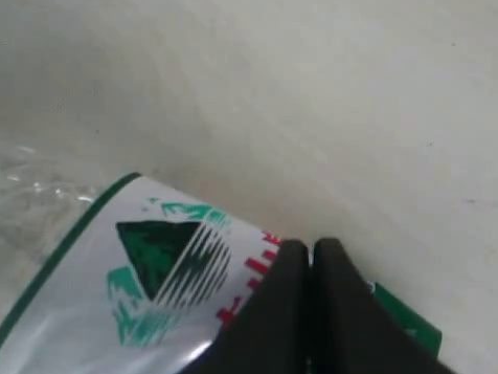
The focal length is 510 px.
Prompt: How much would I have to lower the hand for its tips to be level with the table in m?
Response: 0.030 m

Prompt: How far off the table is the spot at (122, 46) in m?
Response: 0.000 m

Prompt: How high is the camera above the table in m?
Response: 0.149 m

